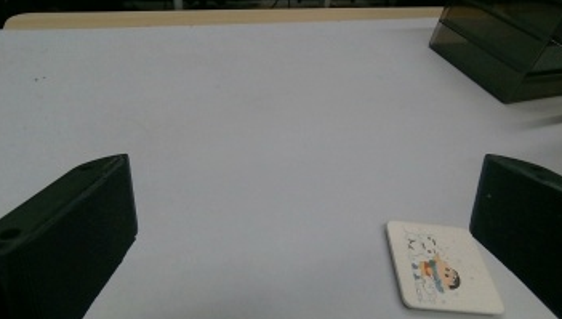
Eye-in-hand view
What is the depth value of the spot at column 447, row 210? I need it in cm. 24.7 centimeters
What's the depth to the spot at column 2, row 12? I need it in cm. 113.0 centimeters
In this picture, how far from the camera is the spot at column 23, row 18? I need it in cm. 41.1 centimeters
